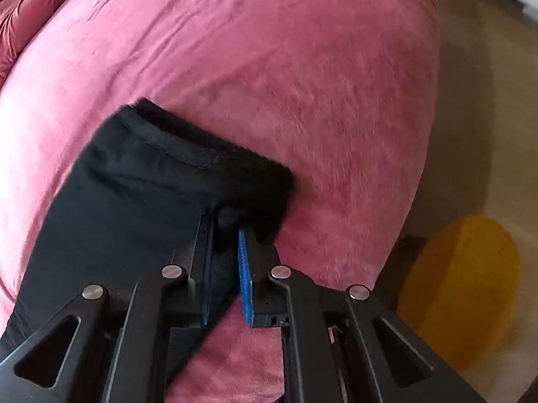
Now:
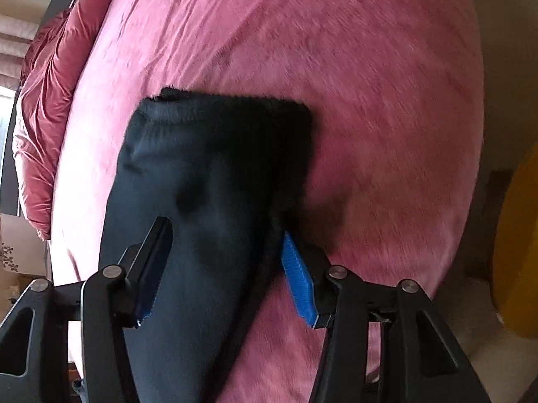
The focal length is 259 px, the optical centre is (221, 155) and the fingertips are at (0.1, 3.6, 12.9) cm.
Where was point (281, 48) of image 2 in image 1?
[274, 107]
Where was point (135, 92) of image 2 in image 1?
[97, 86]
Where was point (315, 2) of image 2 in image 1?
[315, 76]
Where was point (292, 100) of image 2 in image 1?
[278, 161]
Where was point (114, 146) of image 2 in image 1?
[60, 134]
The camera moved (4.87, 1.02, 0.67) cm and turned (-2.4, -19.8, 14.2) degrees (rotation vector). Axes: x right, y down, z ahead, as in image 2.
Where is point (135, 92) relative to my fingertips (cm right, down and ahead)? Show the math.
Match in image 1: (97, 86)
Lens distortion: too large to triangulate
Estimated depth ≈ 30.7 cm
Right of the camera ≈ -10.9 cm
Down from the camera ≈ -7.9 cm
Offset = (right, down, depth) - fingertips = (-10.9, -7.9, 30.7) - (0.1, 3.6, 12.9) = (-11.0, -11.5, 17.8) cm
Would the fingertips close on that exact spot? no
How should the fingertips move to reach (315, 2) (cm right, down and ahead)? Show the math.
Match in image 1: (315, 76)
Lens distortion: too large to triangulate
Estimated depth ≈ 14.4 cm
Right of the camera ≈ 6.3 cm
Down from the camera ≈ -10.3 cm
Offset = (right, down, depth) - fingertips = (6.3, -10.3, 14.4) - (0.1, 3.6, 12.9) = (6.2, -13.9, 1.5) cm
Would the fingertips close on that exact spot? no
